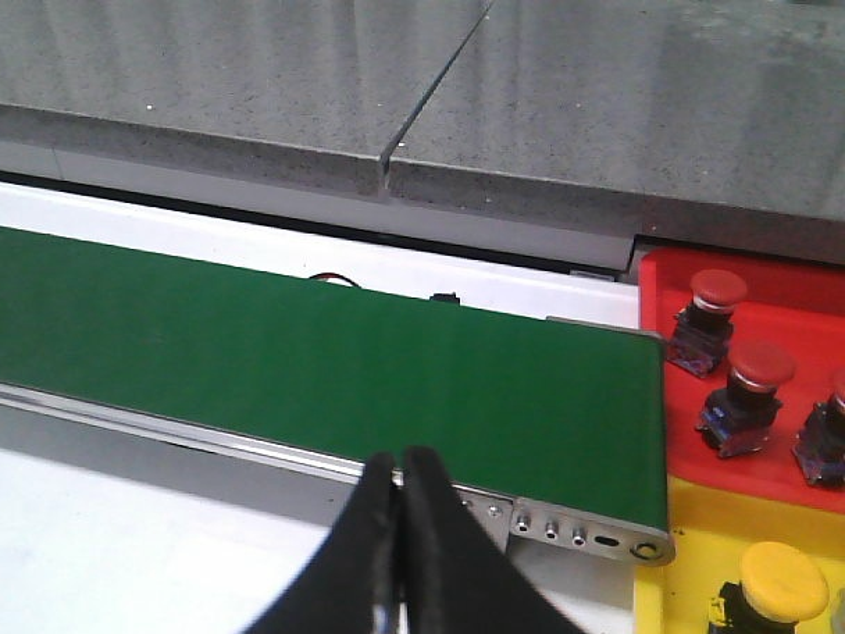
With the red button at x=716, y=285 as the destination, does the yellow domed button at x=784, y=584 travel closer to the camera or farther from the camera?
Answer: farther
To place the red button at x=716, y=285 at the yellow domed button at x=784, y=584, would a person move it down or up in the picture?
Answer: down
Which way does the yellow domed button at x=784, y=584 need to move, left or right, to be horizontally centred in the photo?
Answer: left
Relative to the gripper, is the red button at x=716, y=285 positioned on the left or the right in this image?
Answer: right
